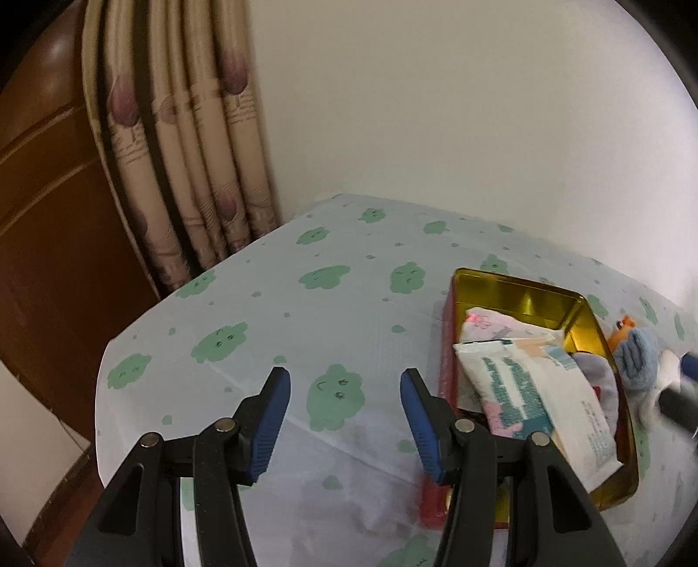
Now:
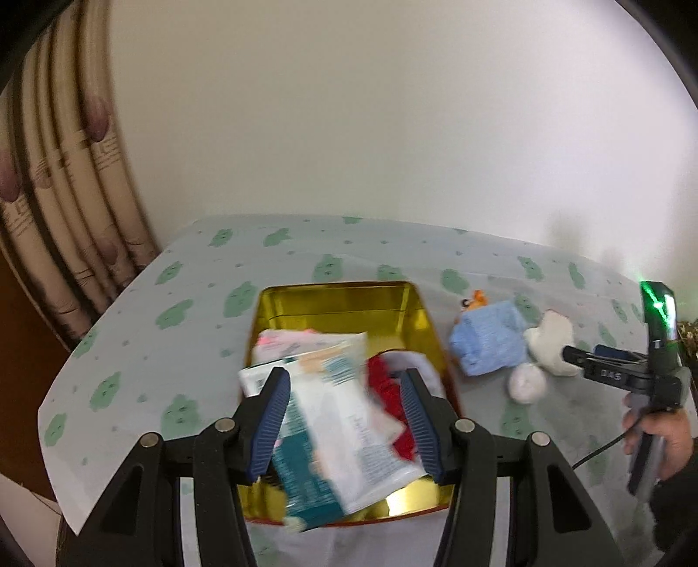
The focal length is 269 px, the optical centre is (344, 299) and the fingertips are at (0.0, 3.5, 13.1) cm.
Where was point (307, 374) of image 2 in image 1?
[532, 357]
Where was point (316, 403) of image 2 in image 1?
[553, 386]
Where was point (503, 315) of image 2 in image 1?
[653, 340]
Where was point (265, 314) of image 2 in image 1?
[457, 294]
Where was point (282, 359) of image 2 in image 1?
[499, 339]
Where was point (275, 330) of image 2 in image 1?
[485, 310]
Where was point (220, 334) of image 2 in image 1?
[387, 307]
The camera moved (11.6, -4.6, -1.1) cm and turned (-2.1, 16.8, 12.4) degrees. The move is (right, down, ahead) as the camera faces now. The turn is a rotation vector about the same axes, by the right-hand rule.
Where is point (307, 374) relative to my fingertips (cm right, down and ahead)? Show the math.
Match in image 1: (532, 357)
Lens distortion: too large to triangulate
Depth ≈ 20.3 cm
Right of the camera ≈ -2.9 cm
Down from the camera ≈ 5.9 cm
Offset = (right, down, depth) − fingertips = (-2.9, 5.9, 20.3) − (0.0, 3.5, 13.1) = (-2.9, 2.4, 7.2) cm
Would closing now pinch that exact spot? no
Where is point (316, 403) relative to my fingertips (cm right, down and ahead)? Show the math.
Match in image 1: (553, 386)
Lens distortion: too large to triangulate
Depth ≈ 18.3 cm
Right of the camera ≈ -2.1 cm
Down from the camera ≈ 7.5 cm
Offset = (right, down, depth) − fingertips = (-2.1, 7.5, 18.3) − (0.0, 3.5, 13.1) = (-2.1, 4.0, 5.2) cm
Would closing now pinch that exact spot? no
